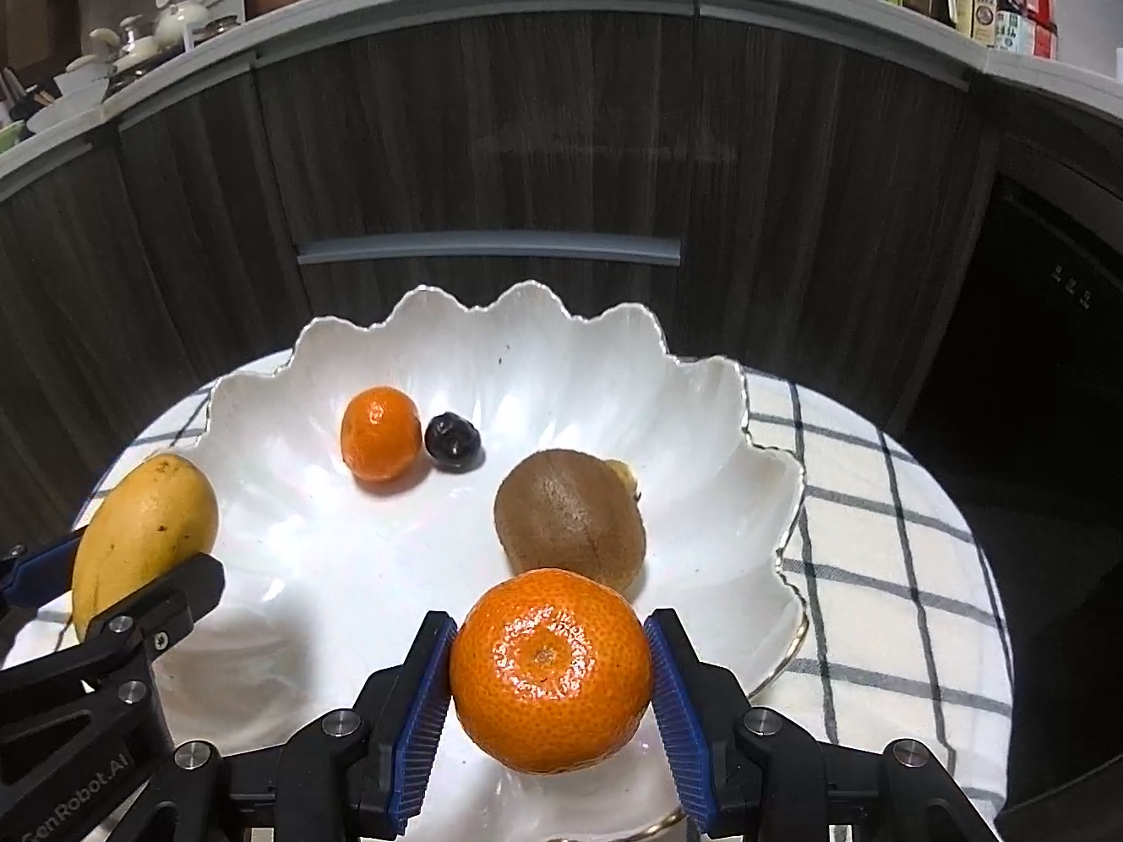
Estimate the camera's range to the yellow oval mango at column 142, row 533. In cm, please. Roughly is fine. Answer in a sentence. The camera sees the yellow oval mango at column 142, row 533 at a depth of 12 centimeters.
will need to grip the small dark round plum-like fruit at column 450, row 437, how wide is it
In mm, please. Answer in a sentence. The span of the small dark round plum-like fruit at column 450, row 437 from edge to edge is 28 millimeters.
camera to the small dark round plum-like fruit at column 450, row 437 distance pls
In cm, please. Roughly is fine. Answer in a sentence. The range from the camera to the small dark round plum-like fruit at column 450, row 437 is 26 centimeters.
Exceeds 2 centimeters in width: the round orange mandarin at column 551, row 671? yes
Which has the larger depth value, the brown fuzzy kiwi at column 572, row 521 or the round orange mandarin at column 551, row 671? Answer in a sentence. Given the brown fuzzy kiwi at column 572, row 521 and the round orange mandarin at column 551, row 671, the farther one from the lens is the brown fuzzy kiwi.
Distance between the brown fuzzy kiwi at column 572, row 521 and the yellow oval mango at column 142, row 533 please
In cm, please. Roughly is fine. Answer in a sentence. The vector from the brown fuzzy kiwi at column 572, row 521 to the yellow oval mango at column 142, row 533 has a length of 15 centimeters.
